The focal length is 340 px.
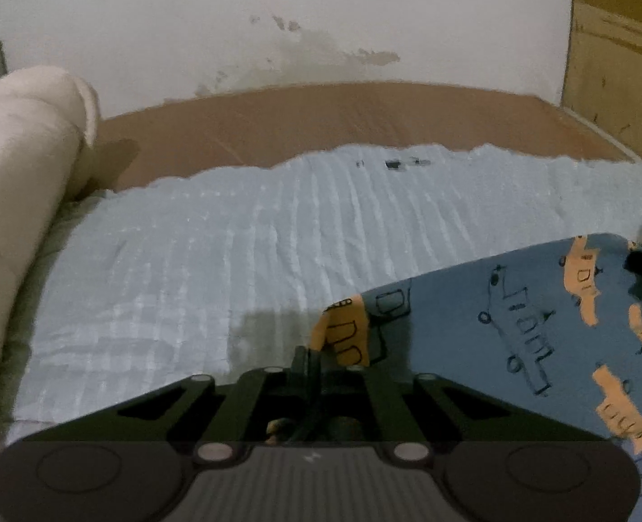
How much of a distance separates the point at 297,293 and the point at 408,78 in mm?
1063

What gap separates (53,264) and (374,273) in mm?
332

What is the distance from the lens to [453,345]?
17.7cm

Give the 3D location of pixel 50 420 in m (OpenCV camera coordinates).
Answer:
(-0.190, 0.109, 0.157)

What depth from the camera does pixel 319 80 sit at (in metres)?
1.01

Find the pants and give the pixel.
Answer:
[514, 322]

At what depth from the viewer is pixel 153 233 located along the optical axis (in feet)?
0.99

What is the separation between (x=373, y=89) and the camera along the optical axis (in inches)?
35.65

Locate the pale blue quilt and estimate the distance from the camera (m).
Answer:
(221, 255), 0.273 m

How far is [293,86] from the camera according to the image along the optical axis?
95.8 centimetres

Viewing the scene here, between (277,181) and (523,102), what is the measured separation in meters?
1.02

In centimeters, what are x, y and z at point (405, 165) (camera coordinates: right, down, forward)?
(10.0, -11.4, 37.9)

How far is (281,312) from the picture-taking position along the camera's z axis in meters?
0.23

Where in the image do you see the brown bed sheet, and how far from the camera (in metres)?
[311,119], 0.694 metres

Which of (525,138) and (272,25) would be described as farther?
(272,25)

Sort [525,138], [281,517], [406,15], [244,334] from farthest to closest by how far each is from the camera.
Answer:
[406,15] → [525,138] → [244,334] → [281,517]

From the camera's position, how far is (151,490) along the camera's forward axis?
4.3cm

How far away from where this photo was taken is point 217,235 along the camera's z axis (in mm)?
293

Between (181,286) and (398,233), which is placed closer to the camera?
(181,286)

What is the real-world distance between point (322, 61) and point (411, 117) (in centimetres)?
47.5
